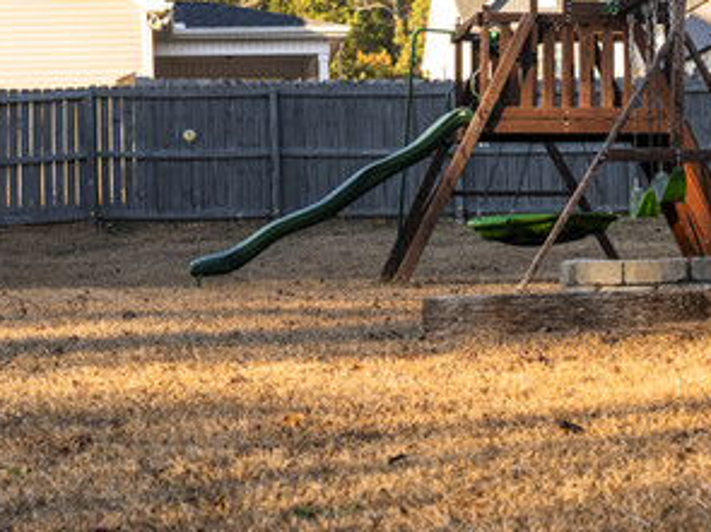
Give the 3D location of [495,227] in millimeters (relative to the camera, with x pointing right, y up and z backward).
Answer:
(908, 251, -9744)

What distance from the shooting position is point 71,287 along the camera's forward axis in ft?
42.3

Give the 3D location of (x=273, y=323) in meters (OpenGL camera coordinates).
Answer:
(-0.46, -0.33, -8.63)

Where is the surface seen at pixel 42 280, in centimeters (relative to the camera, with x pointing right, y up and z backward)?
(-309, -14, -1524)

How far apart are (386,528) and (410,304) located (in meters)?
5.99

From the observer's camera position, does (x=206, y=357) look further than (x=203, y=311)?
No

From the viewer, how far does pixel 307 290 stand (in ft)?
37.2

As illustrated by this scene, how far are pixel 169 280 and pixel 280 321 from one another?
6.00 meters

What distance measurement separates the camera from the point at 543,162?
19612 mm

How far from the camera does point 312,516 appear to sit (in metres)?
3.91

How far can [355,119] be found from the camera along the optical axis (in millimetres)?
20094

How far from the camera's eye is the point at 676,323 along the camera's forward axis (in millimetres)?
7083

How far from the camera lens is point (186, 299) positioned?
1043cm

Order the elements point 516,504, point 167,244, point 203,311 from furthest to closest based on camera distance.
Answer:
point 167,244 → point 203,311 → point 516,504

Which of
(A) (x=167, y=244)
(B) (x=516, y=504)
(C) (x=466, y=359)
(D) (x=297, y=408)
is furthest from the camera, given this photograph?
(A) (x=167, y=244)

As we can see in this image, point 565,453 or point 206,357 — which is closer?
point 565,453

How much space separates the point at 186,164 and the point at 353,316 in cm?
1141

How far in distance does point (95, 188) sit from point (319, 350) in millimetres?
13050

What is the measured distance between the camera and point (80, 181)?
20.0 m

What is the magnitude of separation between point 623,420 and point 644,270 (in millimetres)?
2235

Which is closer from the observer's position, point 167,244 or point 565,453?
point 565,453

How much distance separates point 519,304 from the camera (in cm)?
728

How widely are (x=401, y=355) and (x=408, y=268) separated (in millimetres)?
4490
